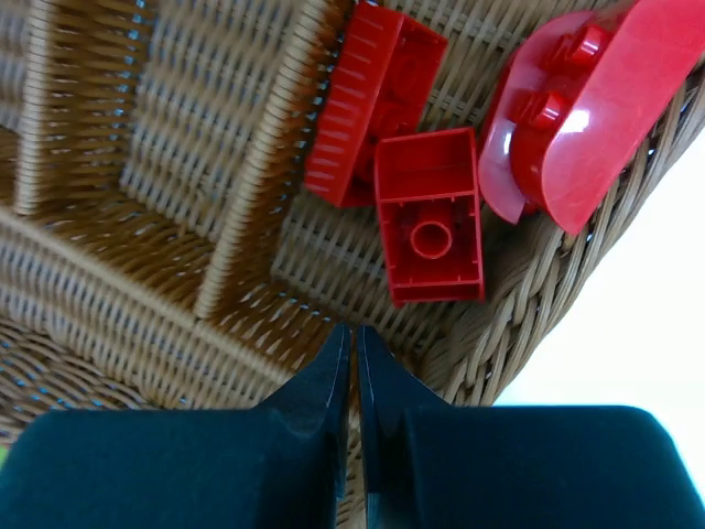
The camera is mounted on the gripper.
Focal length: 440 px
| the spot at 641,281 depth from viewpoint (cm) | 18 |
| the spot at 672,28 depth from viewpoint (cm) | 9 |
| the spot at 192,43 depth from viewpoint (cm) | 18 |
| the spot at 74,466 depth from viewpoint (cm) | 3 |
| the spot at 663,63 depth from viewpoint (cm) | 10 |
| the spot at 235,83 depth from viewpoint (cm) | 18 |
